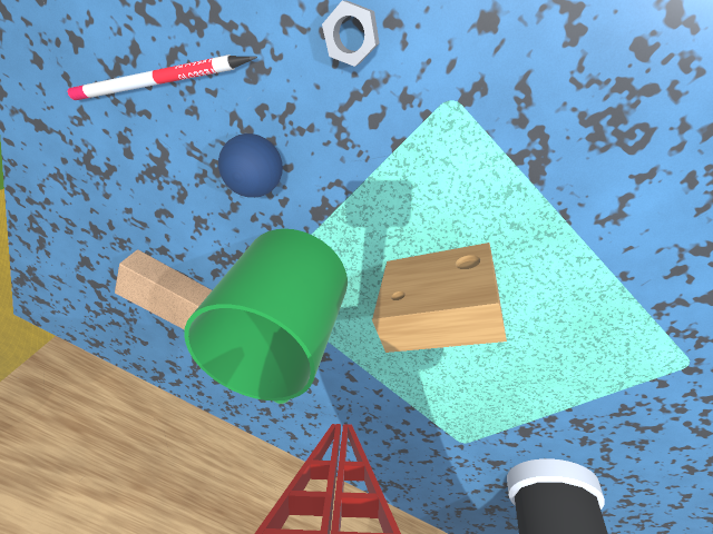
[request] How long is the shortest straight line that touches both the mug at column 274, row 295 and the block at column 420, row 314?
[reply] 35 millimetres
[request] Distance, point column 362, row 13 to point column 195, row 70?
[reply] 107 millimetres
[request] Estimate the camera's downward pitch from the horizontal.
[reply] 53°
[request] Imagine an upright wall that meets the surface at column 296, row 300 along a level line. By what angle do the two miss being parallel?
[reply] 0°
